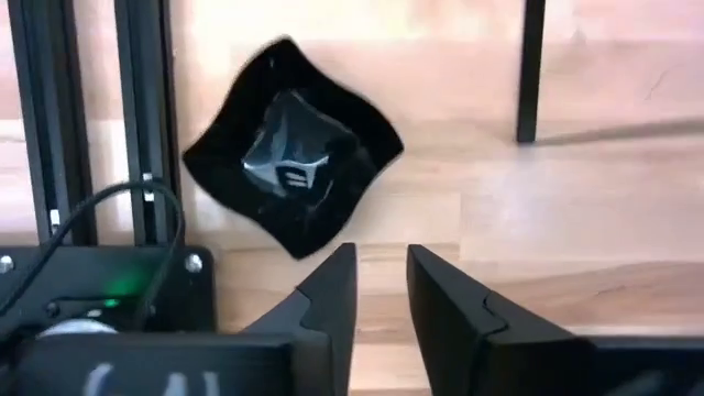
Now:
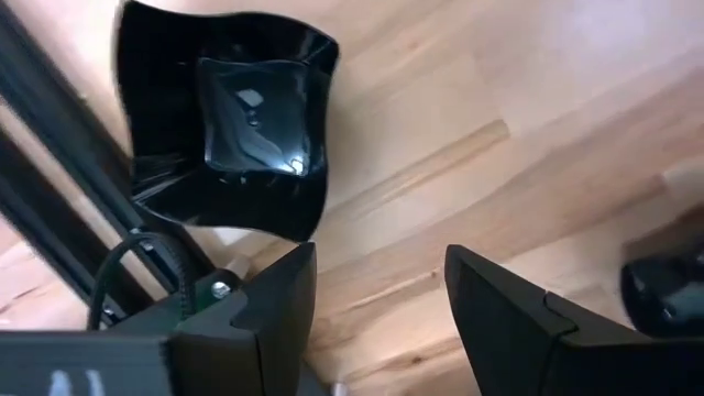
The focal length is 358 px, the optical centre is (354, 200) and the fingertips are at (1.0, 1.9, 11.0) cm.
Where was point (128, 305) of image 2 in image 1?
[82, 235]
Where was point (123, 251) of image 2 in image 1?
[121, 188]
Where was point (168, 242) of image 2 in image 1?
[175, 202]
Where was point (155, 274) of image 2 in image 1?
[135, 222]
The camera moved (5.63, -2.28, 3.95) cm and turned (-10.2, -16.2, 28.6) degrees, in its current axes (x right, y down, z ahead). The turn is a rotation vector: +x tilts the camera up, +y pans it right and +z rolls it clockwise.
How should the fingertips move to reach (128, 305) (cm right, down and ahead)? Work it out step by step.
Match in image 1: (82, 235)
Lens distortion: small
With the camera's turn undone = (82, 235) rotated by (10.2, 16.2, -28.6) degrees = (244, 256)
Parallax in x = 244 − 128 = 116 px
Pixels from centre = 244 − 354 = -110 px
Depth = (focal length × move right − pixels from centre × move ahead) / parallax = (358 × 5.63 − (-110) × 3.95) / 116 = (2015.54 − (-434.5)) / 116 = 2450.04 / 116 = 21.1 cm
Right of the camera ≈ -13.5 cm
Down from the camera ≈ 6.2 cm
Offset = (right, down, depth) − fingertips = (-13.5, 6.2, 21.1) − (1.0, 1.9, 11.0) = (-14.5, 4.3, 10.1) cm
Would closing now pinch that exact spot? no
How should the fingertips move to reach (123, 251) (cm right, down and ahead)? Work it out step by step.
Match in image 1: (121, 188)
Lens distortion: small
With the camera's turn undone = (121, 188) rotated by (10.2, 16.2, -28.6) degrees = (247, 208)
Parallax in x = 247 − 123 = 124 px
Pixels from centre = 247 − 354 = -107 px
Depth = (focal length × move right − pixels from centre × move ahead) / parallax = (358 × 5.63 − (-107) × 3.95) / 124 = (2015.54 − (-422.65)) / 124 = 2438.19 / 124 = 19.7 cm
Right of the camera ≈ -12.9 cm
Down from the camera ≈ 2.8 cm
Offset = (right, down, depth) − fingertips = (-12.9, 2.8, 19.7) − (1.0, 1.9, 11.0) = (-13.9, 0.9, 8.7) cm
Would closing now pinch that exact spot? no
